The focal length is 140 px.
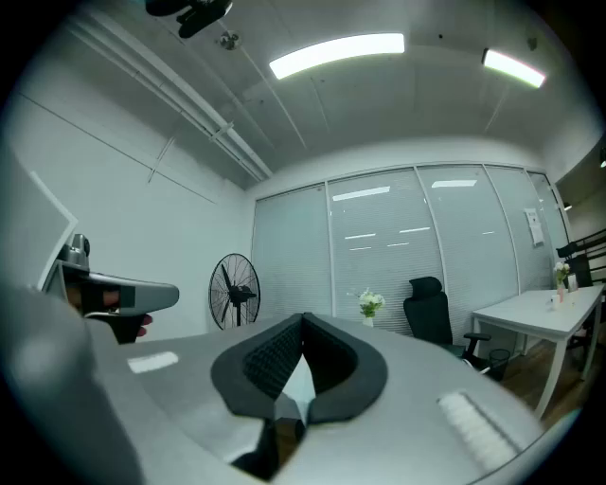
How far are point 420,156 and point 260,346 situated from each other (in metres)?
2.249

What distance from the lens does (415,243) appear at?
1.188 metres

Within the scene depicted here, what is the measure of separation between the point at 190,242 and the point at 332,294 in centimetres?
164.3

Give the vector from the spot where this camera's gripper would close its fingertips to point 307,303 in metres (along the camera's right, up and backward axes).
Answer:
(0.055, -0.591, -1.353)

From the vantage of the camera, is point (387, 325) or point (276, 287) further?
point (276, 287)

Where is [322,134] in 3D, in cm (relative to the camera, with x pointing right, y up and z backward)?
(31.2, 172.0, -195.2)

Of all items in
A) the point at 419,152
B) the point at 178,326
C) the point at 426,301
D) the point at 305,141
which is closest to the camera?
the point at 426,301

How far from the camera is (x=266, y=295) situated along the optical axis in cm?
166.5

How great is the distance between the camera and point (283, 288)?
1603 mm

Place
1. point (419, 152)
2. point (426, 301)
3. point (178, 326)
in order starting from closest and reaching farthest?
point (426, 301) < point (178, 326) < point (419, 152)

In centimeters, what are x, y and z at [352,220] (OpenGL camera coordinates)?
(53.8, 24.8, -148.9)

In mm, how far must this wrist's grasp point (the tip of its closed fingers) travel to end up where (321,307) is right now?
1437

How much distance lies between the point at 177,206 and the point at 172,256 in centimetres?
55.6

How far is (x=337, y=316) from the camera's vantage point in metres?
1.306

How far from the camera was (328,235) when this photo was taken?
5.107 ft

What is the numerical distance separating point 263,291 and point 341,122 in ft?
9.160

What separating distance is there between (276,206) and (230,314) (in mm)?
1475

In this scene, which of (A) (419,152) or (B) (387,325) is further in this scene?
(A) (419,152)

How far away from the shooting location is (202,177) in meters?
1.569

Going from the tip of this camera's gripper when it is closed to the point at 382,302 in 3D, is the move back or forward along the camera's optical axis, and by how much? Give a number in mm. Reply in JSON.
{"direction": "forward", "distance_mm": 616}

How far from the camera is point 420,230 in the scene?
1189 millimetres

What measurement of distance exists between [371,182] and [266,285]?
1.761 metres

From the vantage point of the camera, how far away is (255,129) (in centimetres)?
200.3

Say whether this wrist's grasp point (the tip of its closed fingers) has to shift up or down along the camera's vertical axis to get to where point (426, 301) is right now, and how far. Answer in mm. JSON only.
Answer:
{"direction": "down", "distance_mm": 437}

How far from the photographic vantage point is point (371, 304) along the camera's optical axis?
721mm

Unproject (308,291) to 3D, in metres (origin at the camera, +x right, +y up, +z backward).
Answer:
(0.058, -0.515, -1.487)

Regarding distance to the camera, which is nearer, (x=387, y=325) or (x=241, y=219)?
(x=387, y=325)
